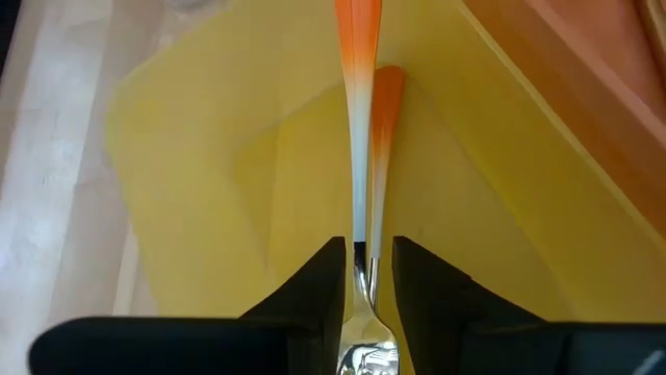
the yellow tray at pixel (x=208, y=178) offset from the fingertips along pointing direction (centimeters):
8
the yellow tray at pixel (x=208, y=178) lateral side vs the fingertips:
left
